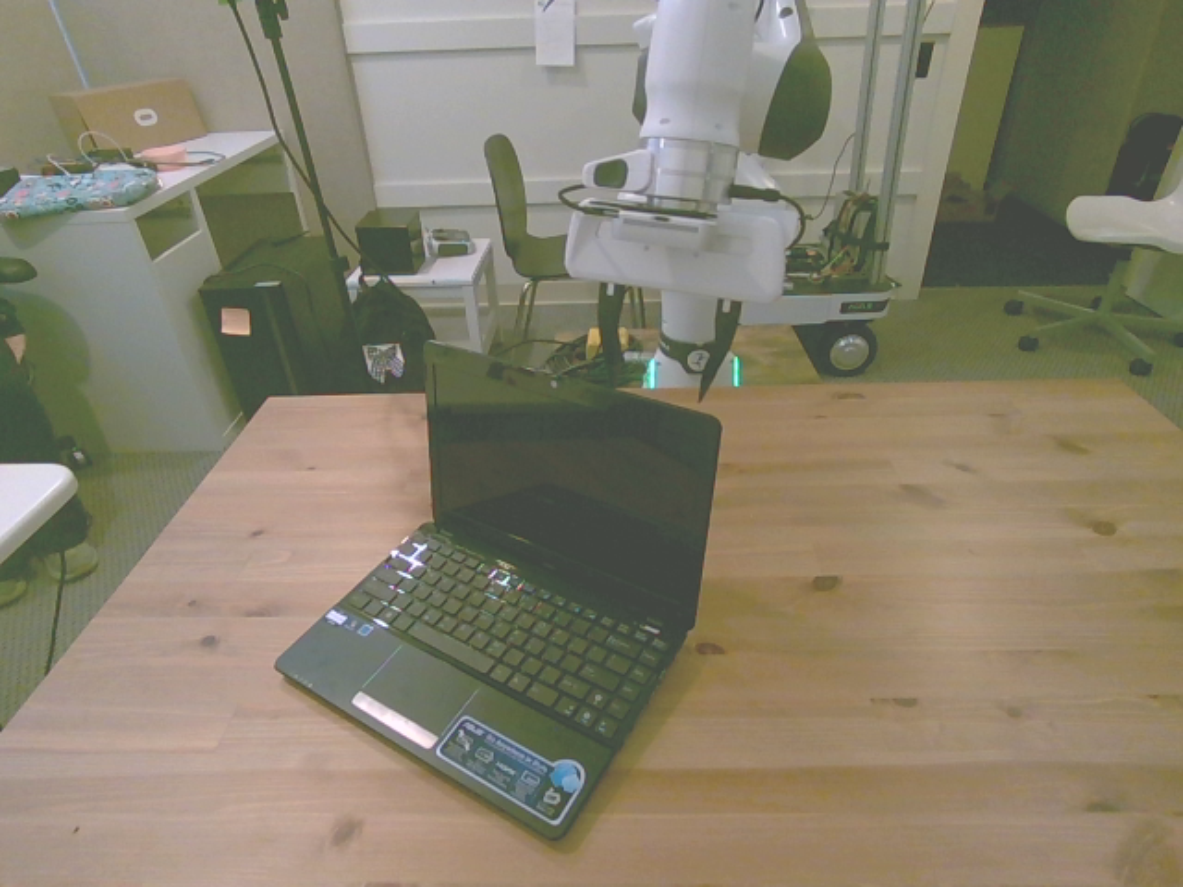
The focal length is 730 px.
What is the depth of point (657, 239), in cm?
63.6
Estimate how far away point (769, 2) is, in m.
0.718
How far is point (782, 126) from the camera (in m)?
0.651
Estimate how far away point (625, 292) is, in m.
0.671
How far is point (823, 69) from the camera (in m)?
0.640
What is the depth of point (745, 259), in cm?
61.3
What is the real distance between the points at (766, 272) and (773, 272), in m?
0.006
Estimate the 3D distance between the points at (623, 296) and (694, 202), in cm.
10.6
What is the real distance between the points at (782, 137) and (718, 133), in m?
0.111
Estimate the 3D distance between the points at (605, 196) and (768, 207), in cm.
13.9
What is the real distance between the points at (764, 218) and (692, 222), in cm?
6.0
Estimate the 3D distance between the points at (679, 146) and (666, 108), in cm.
3.3
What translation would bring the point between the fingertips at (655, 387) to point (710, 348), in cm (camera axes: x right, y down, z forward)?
4.6, -3.2, -3.9
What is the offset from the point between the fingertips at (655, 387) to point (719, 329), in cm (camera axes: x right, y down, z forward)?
5.3, -4.7, -4.6
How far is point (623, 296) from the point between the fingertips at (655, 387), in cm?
9.0
